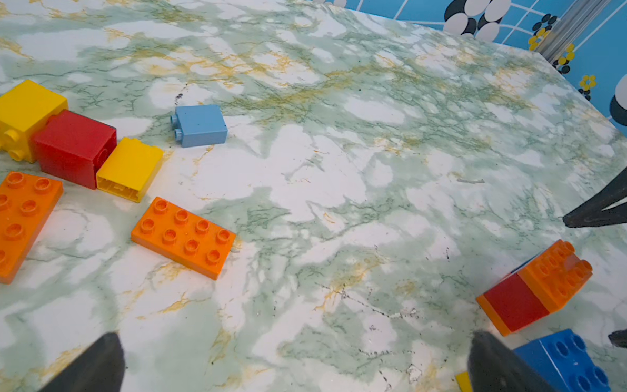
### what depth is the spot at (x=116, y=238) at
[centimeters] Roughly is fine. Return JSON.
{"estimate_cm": 23}

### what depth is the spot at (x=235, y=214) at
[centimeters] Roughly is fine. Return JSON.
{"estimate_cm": 28}

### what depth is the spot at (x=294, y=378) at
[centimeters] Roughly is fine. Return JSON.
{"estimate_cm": 23}

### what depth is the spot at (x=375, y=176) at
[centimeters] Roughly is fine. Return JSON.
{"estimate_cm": 37}

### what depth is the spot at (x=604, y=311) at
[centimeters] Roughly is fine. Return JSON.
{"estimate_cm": 38}

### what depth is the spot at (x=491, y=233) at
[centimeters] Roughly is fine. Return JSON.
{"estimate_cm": 38}

